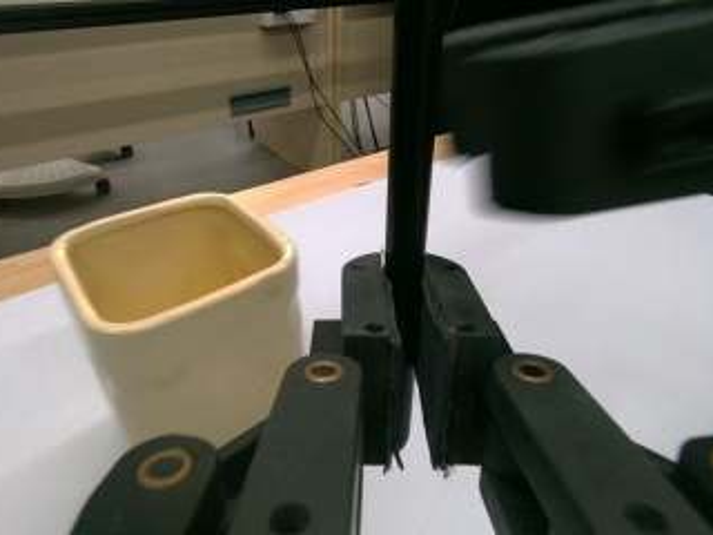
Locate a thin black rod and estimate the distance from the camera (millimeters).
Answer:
(408, 168), 83 millimeters

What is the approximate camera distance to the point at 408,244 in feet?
0.299

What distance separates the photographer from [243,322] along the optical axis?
17.9cm

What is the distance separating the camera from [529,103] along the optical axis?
6.4 centimetres

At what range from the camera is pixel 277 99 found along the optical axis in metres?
1.506

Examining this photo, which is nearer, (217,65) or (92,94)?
(92,94)

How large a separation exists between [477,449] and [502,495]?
0.012m

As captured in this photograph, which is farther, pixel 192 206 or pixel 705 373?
pixel 705 373

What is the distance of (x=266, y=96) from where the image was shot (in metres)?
1.479

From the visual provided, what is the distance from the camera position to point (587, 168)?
6.4 centimetres

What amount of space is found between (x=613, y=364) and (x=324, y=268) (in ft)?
0.670

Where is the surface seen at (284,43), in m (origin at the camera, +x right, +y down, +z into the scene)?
(-0.215, -0.664, 1.419)

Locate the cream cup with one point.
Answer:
[179,304]

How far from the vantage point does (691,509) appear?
0.150ft

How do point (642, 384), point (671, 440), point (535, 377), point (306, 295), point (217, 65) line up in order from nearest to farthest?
point (535, 377)
point (671, 440)
point (642, 384)
point (306, 295)
point (217, 65)

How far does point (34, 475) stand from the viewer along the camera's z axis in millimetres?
225

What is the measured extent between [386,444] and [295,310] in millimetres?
120

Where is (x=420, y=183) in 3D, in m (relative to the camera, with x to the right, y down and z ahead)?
(0.011, -0.015, 0.085)

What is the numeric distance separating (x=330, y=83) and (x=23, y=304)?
1.404 meters
